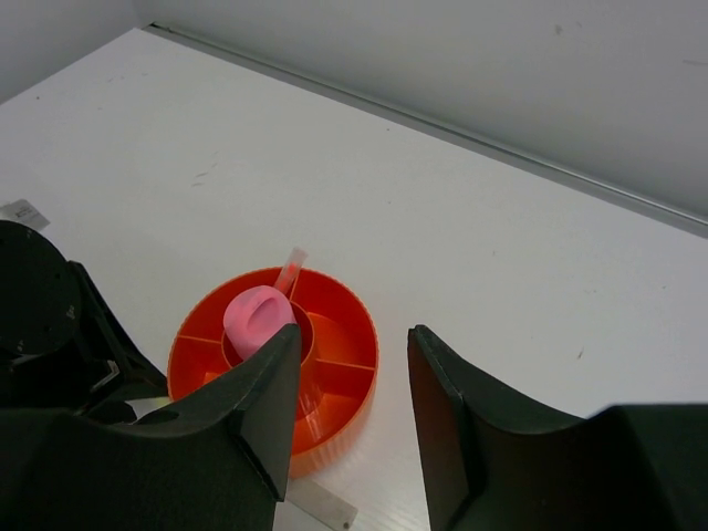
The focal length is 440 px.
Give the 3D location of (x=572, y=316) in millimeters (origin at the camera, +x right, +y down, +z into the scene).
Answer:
(210, 46, 432)

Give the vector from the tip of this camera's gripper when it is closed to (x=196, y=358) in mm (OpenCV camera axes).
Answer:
(-123, 46, 181)

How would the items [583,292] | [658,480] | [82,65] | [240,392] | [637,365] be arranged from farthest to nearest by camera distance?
[82,65] > [583,292] > [637,365] > [240,392] > [658,480]

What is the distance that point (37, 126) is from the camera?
0.594 metres

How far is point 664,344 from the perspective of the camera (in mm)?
415

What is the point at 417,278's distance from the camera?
0.456 meters

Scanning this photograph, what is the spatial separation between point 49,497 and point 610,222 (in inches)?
22.40

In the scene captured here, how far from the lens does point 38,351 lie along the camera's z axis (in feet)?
0.551

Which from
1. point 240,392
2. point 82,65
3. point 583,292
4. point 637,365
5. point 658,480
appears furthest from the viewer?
point 82,65

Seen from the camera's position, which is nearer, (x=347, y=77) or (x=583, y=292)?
(x=583, y=292)

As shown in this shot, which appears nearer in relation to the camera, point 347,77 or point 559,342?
point 559,342

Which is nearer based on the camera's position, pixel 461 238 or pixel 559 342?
pixel 559 342

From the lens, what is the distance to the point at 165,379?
1.104ft

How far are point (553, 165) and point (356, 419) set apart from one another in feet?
1.535

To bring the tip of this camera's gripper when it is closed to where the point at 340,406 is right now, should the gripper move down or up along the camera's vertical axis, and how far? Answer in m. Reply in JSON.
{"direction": "down", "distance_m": 0.088}

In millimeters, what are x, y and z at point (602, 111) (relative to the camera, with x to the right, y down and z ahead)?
(297, -197, 533)

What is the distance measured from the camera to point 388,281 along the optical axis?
1.487 feet

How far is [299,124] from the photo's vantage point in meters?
0.601

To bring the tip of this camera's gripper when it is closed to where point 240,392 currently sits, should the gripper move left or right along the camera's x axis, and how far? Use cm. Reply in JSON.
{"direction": "left", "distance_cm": 2.1}

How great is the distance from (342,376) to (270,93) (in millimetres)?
488

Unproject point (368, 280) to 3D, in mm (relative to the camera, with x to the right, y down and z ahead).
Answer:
(7, 10, 454)

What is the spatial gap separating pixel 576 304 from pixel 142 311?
436 mm

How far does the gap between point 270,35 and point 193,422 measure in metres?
0.765

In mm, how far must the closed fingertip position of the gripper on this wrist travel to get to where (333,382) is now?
190

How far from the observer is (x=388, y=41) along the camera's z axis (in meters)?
0.609

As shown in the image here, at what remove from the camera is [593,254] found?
0.476 m

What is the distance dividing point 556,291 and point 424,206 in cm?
17.4
